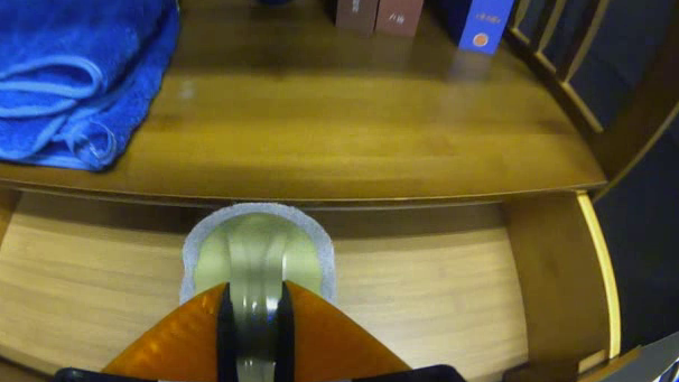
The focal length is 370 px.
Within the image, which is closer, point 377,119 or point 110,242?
point 377,119

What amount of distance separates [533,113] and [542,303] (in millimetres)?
174

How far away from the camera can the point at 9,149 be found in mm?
152

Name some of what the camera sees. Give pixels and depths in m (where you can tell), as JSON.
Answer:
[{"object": "brass-coloured drawer knob", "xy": [257, 260]}, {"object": "folded blue towel", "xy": [44, 75], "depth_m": 0.151}, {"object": "wooden countertop", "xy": [318, 137], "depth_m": 0.221}]

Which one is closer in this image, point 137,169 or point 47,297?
point 137,169

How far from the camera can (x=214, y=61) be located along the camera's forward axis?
25.5cm

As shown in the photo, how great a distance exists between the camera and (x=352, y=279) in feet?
0.944

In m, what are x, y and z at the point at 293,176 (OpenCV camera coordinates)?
(-0.025, -0.009, 0.201)

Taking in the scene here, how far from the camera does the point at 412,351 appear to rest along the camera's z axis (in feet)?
0.847

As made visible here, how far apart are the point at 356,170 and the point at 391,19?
0.182m

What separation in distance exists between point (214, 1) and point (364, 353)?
0.380 meters

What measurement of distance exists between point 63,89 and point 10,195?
0.670 feet

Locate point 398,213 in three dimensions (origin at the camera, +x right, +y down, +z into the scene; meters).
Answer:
(0.053, 0.024, 0.327)

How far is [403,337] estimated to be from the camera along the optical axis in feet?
0.866

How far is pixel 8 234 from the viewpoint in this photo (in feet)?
0.803

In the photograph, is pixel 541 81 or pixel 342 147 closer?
pixel 342 147

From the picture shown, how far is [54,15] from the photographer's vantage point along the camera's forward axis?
171 mm

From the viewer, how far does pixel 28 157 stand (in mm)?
165
